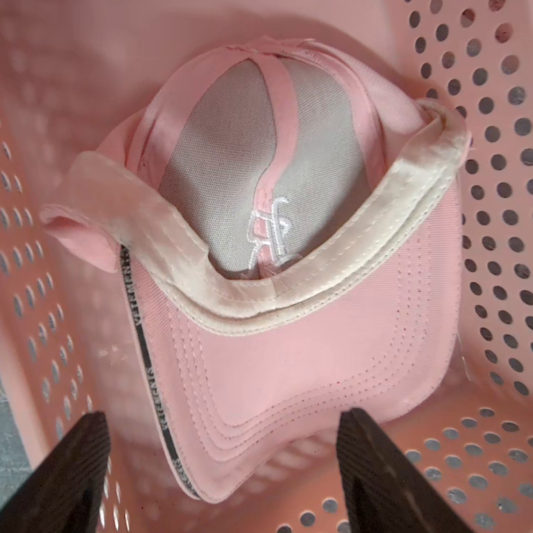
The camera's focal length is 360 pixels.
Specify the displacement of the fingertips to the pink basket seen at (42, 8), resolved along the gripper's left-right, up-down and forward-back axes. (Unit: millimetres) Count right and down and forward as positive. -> (-91, -96, +147)
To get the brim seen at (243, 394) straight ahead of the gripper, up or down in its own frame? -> down
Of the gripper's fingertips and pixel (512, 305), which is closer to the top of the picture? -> pixel (512, 305)
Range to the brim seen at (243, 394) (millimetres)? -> 190
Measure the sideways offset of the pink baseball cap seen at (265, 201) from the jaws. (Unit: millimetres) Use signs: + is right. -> +23
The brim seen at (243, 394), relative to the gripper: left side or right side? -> right
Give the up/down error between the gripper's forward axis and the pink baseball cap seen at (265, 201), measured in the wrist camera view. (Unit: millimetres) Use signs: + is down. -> -7
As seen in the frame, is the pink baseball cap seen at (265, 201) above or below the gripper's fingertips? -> above
